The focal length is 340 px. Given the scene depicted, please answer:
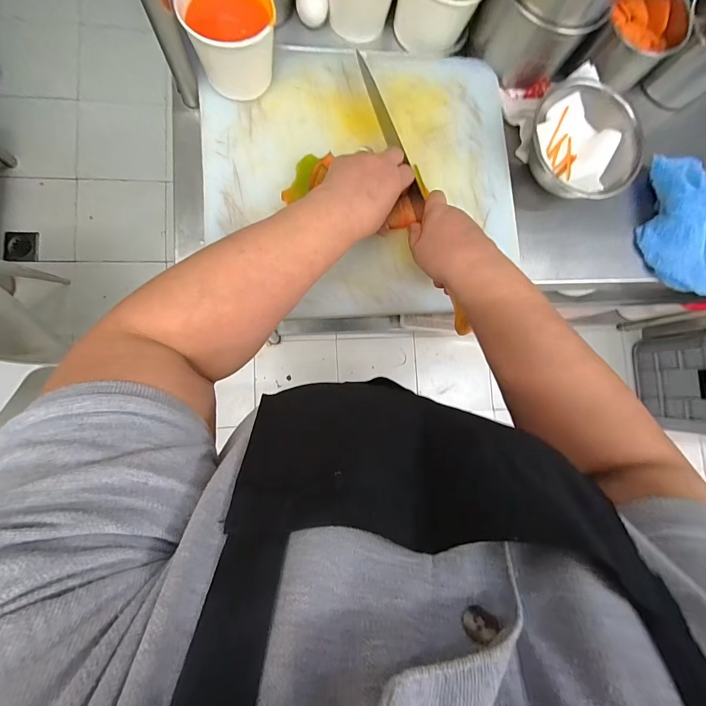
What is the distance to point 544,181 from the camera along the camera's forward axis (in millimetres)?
464

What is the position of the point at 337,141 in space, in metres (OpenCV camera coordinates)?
(-0.020, -0.265, 0.430)

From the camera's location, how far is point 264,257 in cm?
26.4

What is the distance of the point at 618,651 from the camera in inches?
4.77

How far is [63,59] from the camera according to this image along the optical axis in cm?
130.5

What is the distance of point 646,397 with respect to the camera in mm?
1386

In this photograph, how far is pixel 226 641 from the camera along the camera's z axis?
0.11m

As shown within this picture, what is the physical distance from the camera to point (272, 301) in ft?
0.90

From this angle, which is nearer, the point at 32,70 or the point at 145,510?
the point at 145,510

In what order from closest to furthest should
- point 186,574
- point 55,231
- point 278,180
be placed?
point 186,574 → point 278,180 → point 55,231

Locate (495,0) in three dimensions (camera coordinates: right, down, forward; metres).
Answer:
(0.179, -0.442, 0.430)

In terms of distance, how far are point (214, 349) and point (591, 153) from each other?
1.825ft

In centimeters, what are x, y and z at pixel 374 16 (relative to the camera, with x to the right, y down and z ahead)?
(2.8, -44.4, 45.4)

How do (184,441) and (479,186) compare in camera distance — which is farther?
(479,186)

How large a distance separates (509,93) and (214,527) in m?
0.62

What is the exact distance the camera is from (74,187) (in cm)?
127.8

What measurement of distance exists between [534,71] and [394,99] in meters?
0.20

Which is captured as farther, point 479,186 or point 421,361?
point 421,361

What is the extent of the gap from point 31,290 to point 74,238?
0.792ft

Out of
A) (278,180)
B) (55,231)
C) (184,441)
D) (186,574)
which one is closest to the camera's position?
(186,574)

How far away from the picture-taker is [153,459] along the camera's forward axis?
0.15 meters

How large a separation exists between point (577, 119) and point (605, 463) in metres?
0.48

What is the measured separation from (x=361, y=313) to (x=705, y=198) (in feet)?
1.65
